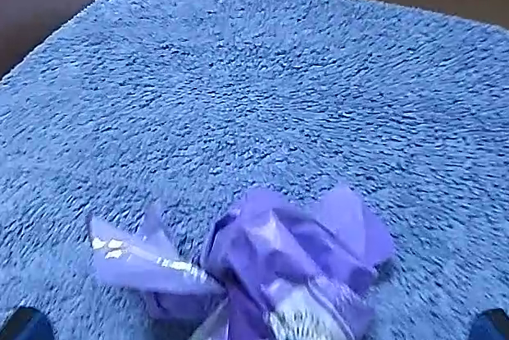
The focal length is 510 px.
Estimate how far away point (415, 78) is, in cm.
20.7
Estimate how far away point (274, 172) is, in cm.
19.0
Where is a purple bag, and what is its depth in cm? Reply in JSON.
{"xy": [279, 282], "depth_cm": 11.4}
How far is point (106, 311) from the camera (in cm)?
16.3
